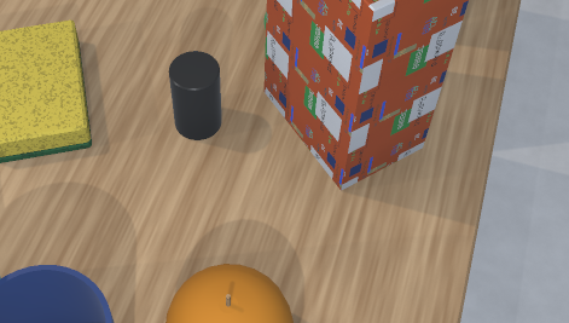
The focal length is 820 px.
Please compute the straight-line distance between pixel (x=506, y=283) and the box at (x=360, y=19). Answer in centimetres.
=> 103.9 cm
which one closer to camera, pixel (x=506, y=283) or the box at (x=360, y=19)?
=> the box at (x=360, y=19)
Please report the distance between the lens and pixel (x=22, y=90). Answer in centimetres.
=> 55.8 cm
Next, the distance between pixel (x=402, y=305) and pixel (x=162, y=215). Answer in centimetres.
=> 16.3 cm
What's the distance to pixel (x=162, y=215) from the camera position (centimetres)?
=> 53.7 cm
